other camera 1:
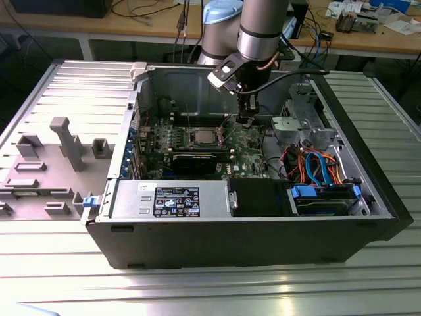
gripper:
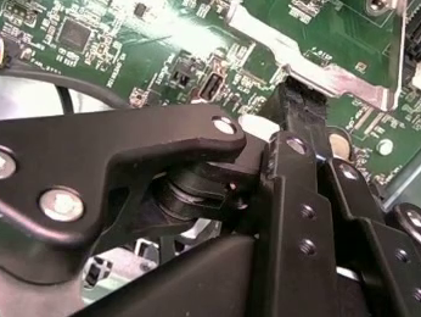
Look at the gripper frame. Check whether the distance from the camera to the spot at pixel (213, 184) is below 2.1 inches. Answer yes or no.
no
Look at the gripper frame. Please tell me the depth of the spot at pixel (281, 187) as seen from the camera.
3.9 inches
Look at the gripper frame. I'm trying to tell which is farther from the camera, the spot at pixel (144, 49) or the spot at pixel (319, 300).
the spot at pixel (144, 49)
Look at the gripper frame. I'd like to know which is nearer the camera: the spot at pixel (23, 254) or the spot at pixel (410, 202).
the spot at pixel (23, 254)
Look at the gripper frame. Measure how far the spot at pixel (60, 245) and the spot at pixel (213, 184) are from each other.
2.1 inches
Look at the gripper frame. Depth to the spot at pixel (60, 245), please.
2.7 inches
